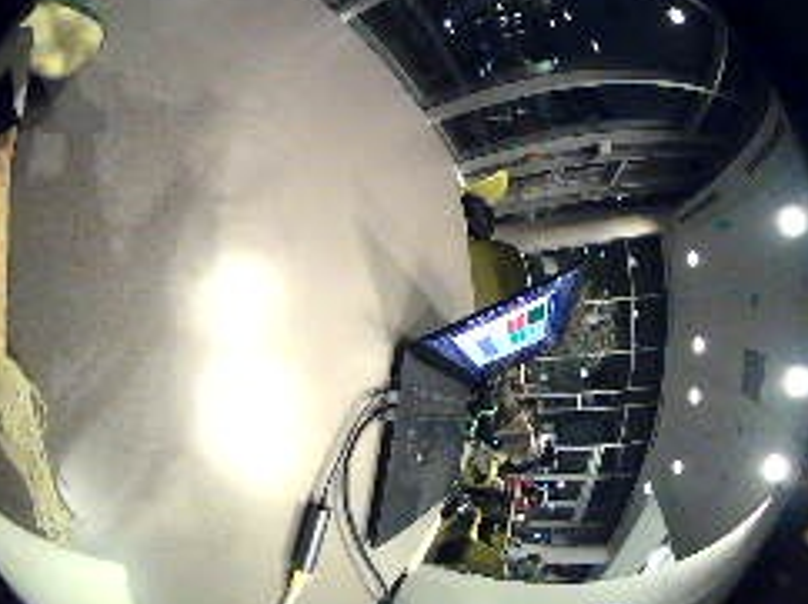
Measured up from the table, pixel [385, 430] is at 0 centimeters.
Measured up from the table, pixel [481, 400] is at 4 centimeters.
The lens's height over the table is 15 centimeters.
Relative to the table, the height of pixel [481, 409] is 4 centimeters.
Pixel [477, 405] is 3 centimeters above the table.
